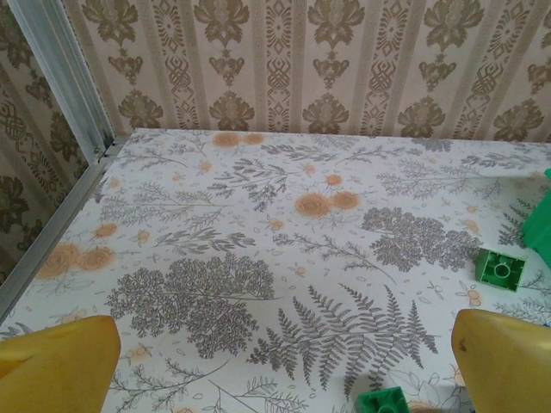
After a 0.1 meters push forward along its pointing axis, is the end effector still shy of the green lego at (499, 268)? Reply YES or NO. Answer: YES.
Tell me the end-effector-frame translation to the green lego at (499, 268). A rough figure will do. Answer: Right: 21 centimeters / down: 12 centimeters / forward: 19 centimeters.
